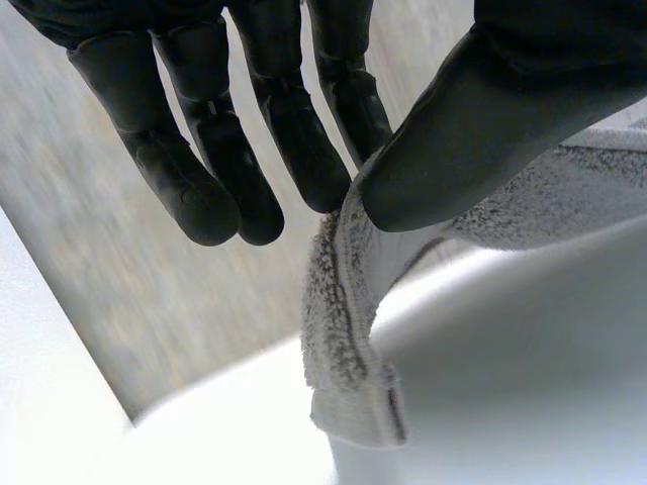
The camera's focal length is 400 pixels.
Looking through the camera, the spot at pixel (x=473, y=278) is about 58.1 cm away.
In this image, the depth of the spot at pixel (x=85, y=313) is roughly 58.9 cm.
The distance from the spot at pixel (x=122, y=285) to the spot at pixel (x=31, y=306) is 11.3 cm.
